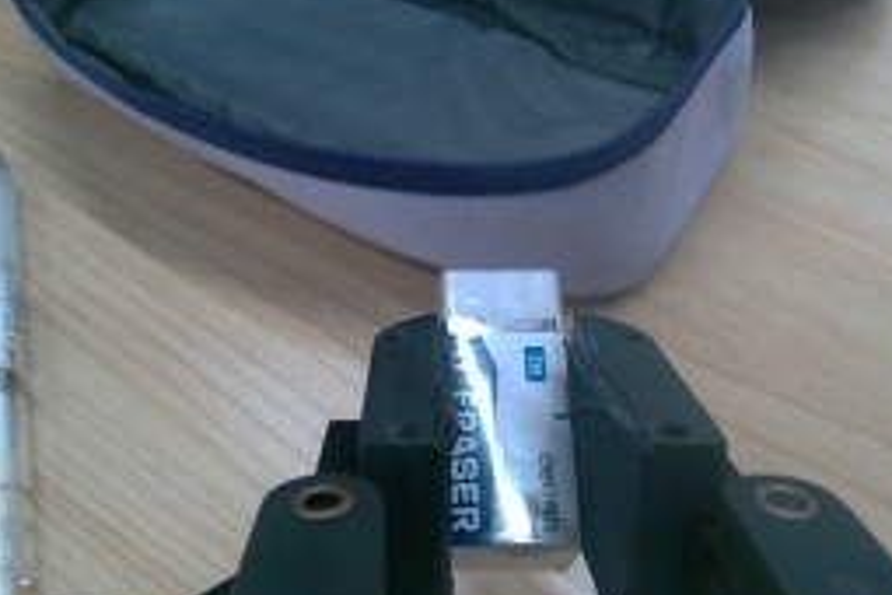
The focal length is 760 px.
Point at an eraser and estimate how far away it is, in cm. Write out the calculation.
Position in the image: (501, 425)
Edges: (503, 272), (516, 555)
Span in pixels = sqrt((516 - 503)**2 + (555 - 272)**2) = 283 px
Actual span ~ 3.6 cm
Depth = focal length * actual span / span in pixels = 760 * 3.6 / 283 = 9.7 cm
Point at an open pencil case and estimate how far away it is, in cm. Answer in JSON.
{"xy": [613, 204], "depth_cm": 15.2}
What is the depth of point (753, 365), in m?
0.16
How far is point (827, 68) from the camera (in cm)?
22.4
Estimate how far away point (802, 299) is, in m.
0.17
